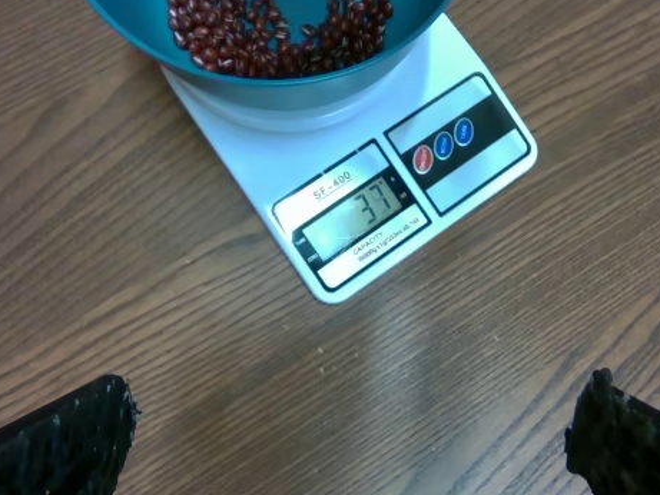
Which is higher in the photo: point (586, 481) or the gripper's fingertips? the gripper's fingertips
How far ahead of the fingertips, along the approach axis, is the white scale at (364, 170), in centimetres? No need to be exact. 17
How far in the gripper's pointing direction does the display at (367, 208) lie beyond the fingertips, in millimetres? 159
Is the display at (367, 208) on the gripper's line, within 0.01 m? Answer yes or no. no
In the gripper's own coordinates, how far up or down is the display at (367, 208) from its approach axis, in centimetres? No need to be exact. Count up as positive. -2
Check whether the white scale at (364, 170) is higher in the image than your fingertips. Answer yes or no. yes
